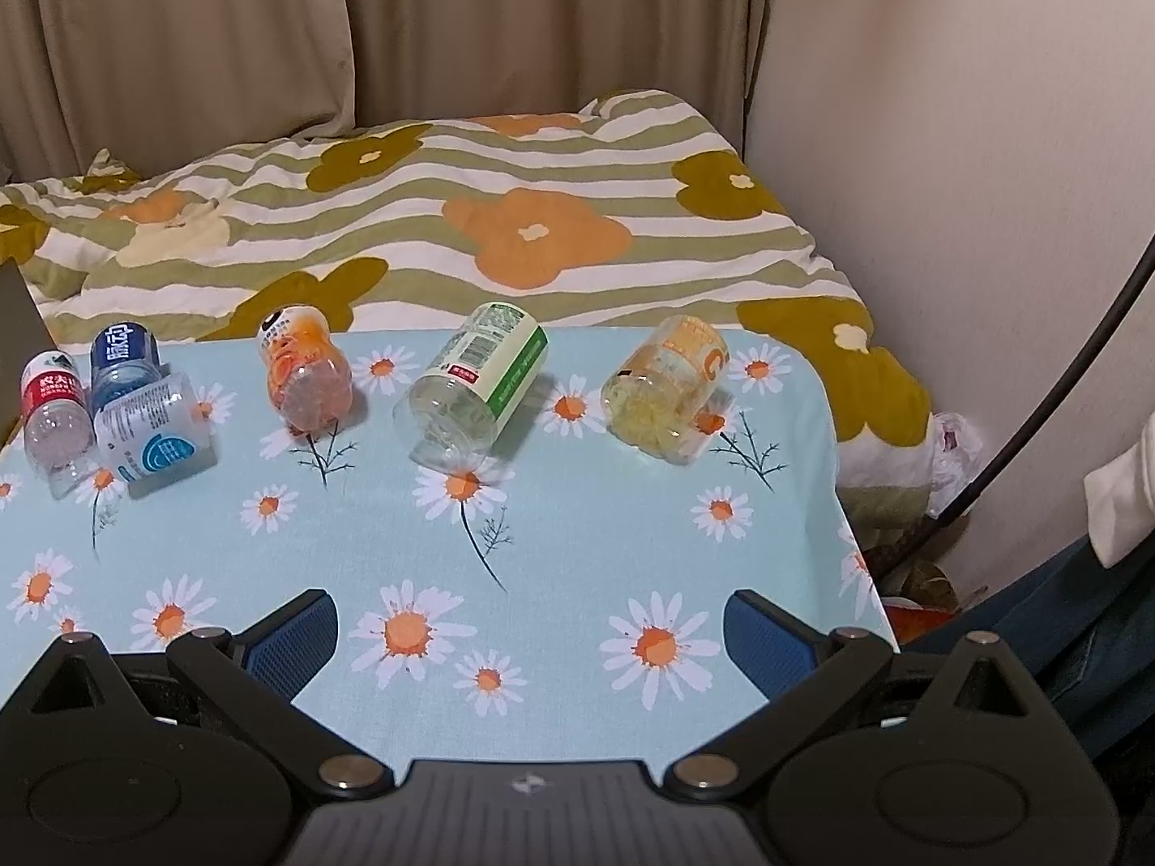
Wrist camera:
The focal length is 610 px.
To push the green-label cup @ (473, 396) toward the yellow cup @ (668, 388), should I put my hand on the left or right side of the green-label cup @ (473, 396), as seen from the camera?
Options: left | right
left
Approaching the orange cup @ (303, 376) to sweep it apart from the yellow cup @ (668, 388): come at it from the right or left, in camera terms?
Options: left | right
right
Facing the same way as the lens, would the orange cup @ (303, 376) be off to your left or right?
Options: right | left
left
